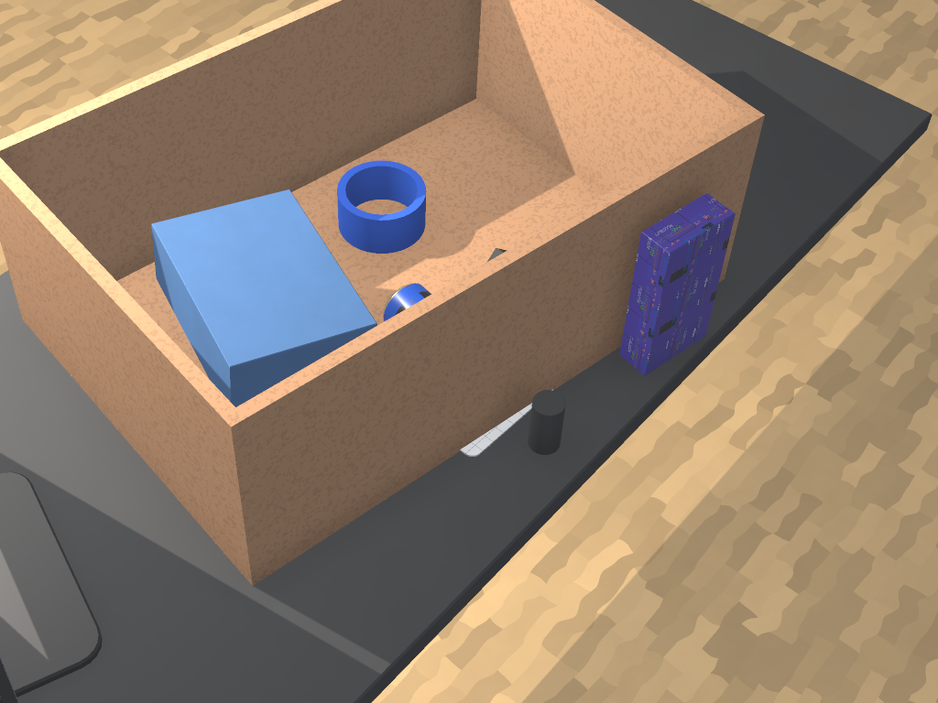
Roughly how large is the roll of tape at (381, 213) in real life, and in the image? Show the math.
True span ≈ 10.4 cm
Edge pixels: (381, 160), (381, 253)
Span in pixels = 253 - 160 = 93 px
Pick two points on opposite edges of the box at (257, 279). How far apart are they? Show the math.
True span ≈ 15.4 cm
Edge pixels: (179, 324), (323, 241)
Span in pixels = √((323 - 179)² + (324 - 241)²) = 166 px
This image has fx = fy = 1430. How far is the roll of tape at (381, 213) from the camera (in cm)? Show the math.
Depth = focal length · true span / span in pixels = 1430 · 10.4 / 93 = 159.9 cm
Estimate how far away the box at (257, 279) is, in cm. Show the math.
Depth = focal length · true span / span in pixels = 1430 · 15.4 / 166 = 132.7 cm
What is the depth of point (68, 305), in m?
1.266
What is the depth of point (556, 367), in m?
1.369
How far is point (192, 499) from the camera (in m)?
1.251
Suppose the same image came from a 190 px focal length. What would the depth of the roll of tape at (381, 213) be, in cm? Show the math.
Depth = focal length · true span / span in pixels = 190 · 10.4 / 93 = 21.2 cm
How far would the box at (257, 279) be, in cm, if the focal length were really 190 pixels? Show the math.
Depth = focal length · true span / span in pixels = 190 · 15.4 / 166 = 17.6 cm
